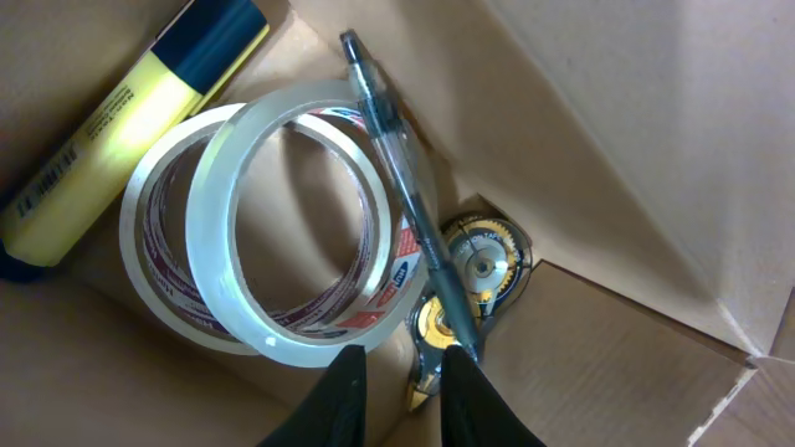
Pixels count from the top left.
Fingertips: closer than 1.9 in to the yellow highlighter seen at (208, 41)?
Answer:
No
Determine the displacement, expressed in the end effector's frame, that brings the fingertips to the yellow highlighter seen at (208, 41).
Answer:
Left by 2.4 in, then up by 2.7 in, then forward by 2.7 in
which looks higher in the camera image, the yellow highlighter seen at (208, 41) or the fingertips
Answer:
The yellow highlighter seen at (208, 41)
